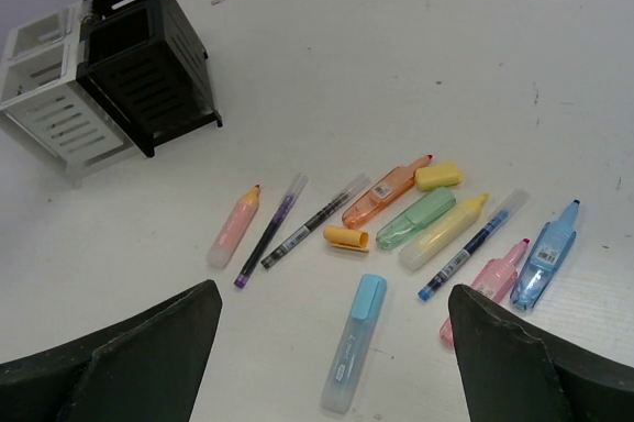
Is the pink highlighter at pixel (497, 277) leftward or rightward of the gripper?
I'm going with right.

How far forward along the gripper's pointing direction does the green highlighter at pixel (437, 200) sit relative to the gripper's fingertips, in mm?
Approx. 210 mm.

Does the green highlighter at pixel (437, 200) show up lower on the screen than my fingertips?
Nope.

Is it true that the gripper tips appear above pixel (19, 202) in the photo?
Nope.

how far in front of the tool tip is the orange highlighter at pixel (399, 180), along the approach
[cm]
The orange highlighter at pixel (399, 180) is 24 cm ahead.

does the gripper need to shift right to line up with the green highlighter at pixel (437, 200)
yep

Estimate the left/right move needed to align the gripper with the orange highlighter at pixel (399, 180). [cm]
Approximately 5 cm right.

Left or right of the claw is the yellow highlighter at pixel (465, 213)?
Right, I think.

